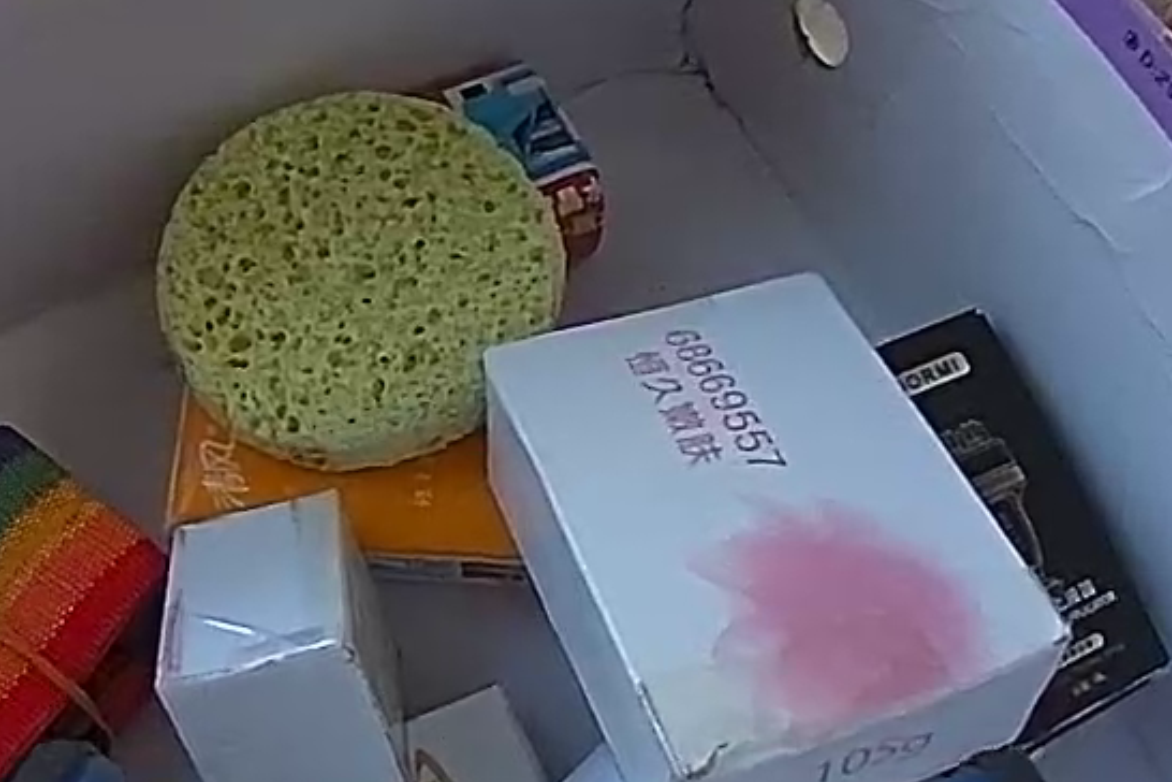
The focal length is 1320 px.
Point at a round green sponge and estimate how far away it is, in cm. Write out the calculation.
Pixel: (338, 273)
Opposite edges: (236, 432), (466, 121)
Apparent span = √((466 − 236)² + (432 − 121)²) = 387 px
True span ≈ 8.1 cm
Distance from the camera = focal length × true span / apparent span = 1320 × 8.1 / 387 = 27.6 cm
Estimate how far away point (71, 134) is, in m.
0.253
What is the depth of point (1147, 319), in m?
0.233
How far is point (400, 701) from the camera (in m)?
0.256
